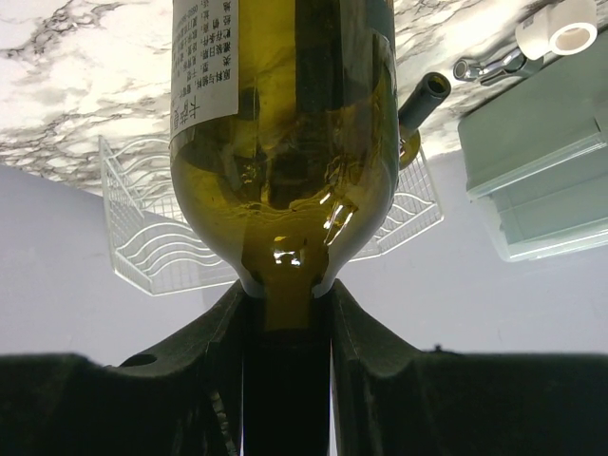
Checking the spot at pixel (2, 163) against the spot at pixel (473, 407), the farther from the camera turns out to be the spot at pixel (2, 163).
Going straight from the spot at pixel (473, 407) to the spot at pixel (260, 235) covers 7.6 cm.
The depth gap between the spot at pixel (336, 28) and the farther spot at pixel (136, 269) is 36.3 cm.
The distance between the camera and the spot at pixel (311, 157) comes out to 9.4 cm.
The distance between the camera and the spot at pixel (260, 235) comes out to 10.0 cm.
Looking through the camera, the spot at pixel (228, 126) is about 9.3 cm away.
